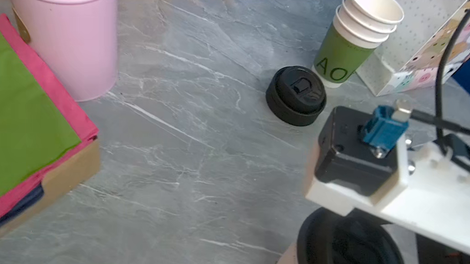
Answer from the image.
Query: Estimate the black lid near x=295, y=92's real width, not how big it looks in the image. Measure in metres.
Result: roughly 0.085 m
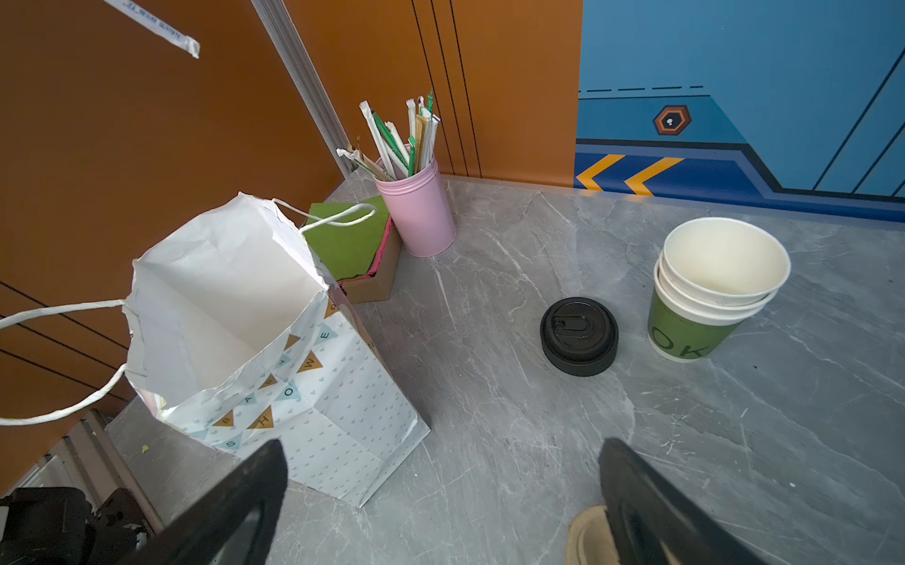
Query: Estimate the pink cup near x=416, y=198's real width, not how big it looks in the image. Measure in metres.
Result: roughly 0.099 m
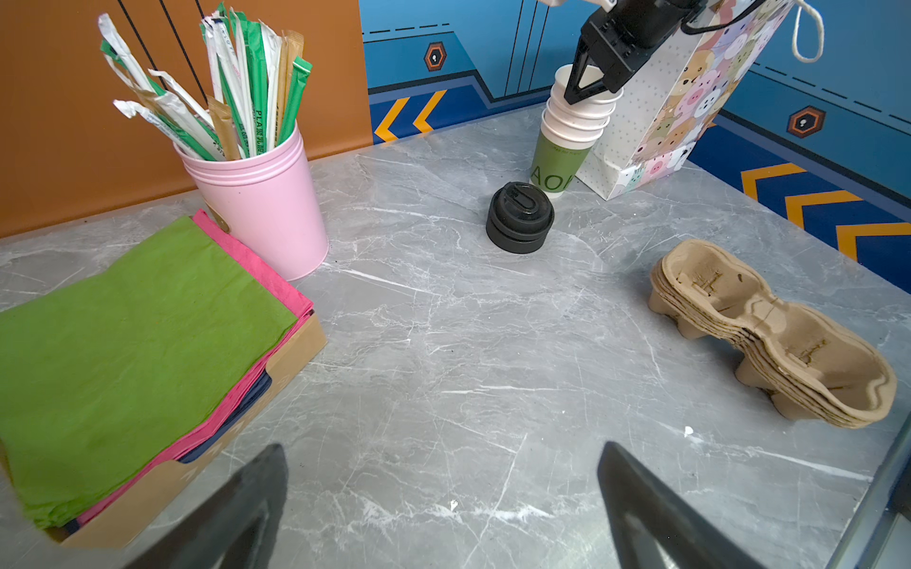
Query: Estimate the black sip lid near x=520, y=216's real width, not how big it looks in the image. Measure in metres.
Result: roughly 0.087 m
